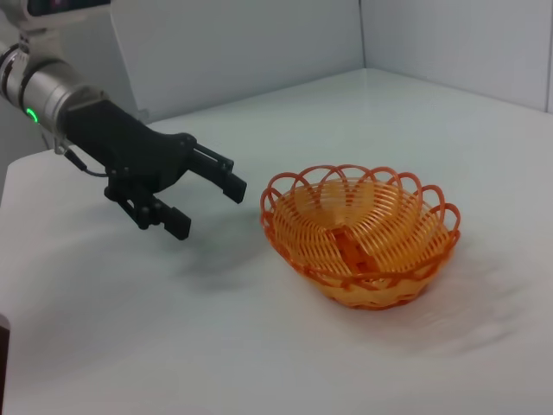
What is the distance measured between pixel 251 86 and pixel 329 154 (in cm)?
35.0

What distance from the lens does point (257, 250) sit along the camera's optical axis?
43.1 cm

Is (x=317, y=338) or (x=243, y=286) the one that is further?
(x=243, y=286)

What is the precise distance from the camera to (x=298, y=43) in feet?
2.953

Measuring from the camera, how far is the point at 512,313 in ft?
1.029

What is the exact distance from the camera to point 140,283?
1.359 feet

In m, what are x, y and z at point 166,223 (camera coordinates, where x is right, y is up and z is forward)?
(-0.091, -0.012, 0.411)

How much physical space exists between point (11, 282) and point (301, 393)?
0.961 feet

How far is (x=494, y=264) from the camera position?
359mm

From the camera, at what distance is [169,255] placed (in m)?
0.446

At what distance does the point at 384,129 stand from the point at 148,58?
402mm

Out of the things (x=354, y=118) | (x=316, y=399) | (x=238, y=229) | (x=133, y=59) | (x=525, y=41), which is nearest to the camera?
(x=316, y=399)

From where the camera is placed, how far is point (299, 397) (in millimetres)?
282

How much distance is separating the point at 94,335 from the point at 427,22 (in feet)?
2.061

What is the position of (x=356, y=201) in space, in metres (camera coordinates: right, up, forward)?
(0.062, 0.006, 0.432)

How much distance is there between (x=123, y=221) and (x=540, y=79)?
1.583ft

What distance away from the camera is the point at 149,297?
0.393 metres

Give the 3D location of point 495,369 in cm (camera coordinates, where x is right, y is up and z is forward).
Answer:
(11.2, -8.5, 27.8)

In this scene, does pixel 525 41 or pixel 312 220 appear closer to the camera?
pixel 312 220

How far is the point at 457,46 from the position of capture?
712mm

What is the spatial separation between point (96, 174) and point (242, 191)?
0.842ft

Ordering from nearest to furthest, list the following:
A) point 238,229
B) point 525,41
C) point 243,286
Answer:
point 243,286, point 238,229, point 525,41
